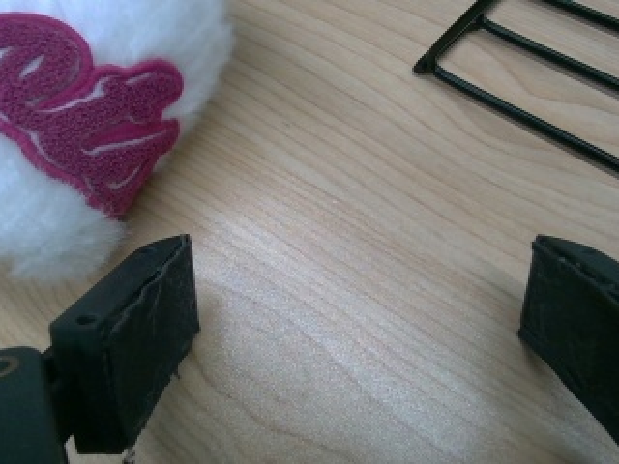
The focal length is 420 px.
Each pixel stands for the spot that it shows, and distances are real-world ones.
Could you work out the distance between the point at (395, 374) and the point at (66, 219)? 8.4 centimetres or so.
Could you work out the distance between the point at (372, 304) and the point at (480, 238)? 3.5 centimetres or so.
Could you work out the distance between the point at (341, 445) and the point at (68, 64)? 10.4 centimetres or so.
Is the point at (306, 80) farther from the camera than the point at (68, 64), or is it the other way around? The point at (306, 80), I'd say.
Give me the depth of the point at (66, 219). Estimated at 9.9 centimetres.
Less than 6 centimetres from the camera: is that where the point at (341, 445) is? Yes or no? No
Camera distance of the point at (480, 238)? 11.1 centimetres.
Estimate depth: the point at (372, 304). 10.4 centimetres, roughly.
